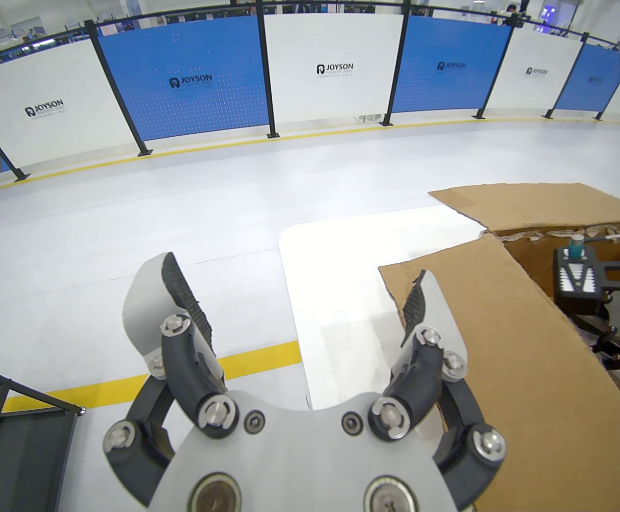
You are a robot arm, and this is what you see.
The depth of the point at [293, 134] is 2.7 metres.
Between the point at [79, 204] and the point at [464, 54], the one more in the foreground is the point at [79, 204].
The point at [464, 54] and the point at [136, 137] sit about 3.8 metres from each other.
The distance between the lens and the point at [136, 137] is 2.3 metres.
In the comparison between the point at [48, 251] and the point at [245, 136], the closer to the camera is the point at [48, 251].
